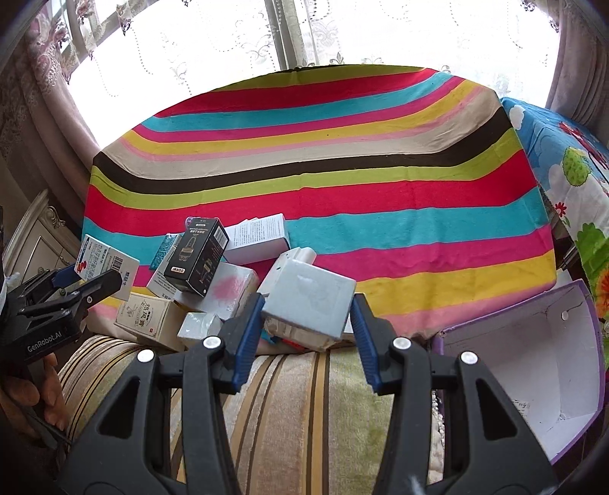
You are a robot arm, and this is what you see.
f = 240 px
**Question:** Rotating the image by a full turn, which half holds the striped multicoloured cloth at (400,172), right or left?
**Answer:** right

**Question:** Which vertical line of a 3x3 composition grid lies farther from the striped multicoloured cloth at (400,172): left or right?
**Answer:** left

